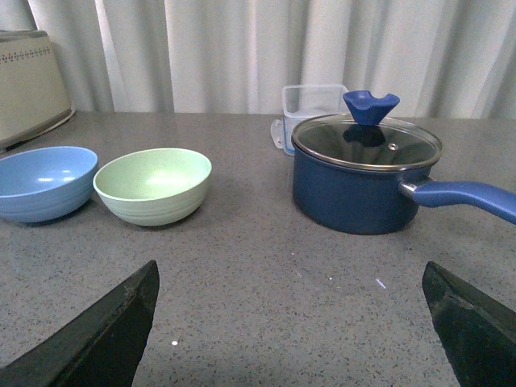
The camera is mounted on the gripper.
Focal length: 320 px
Which way should the camera pan to push the blue bowl at (45,181) out of the frame as quickly as possible: right or left?
right
If the green bowl at (151,187) were knocked straight sideways toward the farther of the photo's left and right edges, which edge would it head for, right or left?
right
